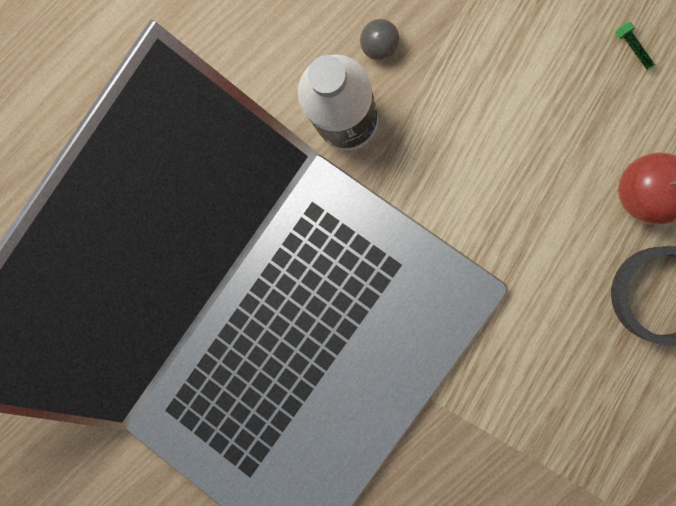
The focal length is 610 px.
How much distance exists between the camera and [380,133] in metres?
0.62

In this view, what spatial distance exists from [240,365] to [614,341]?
1.204 ft

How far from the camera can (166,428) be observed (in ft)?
2.07

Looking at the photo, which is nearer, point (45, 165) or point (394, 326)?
point (394, 326)

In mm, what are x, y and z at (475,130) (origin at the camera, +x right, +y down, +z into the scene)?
(137, -123, 611)

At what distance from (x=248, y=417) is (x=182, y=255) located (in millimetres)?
179

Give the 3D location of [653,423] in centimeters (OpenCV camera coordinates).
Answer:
(30.0, 16.2, 58.4)

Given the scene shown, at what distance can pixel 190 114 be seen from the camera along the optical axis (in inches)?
20.02

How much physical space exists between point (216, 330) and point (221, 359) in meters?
0.03

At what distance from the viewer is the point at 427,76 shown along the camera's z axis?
0.62 meters

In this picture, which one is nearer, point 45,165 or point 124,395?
point 124,395

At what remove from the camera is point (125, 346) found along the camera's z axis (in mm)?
584

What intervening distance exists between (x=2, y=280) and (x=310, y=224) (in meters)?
0.28

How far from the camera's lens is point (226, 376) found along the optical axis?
624 millimetres

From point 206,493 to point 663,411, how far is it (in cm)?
45.4

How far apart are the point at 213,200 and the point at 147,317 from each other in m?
0.13

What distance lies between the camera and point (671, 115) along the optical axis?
0.59 meters

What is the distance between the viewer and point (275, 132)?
22.50 inches

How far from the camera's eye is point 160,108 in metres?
0.49

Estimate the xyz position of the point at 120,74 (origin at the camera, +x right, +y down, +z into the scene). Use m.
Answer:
(-0.163, -0.134, 0.457)
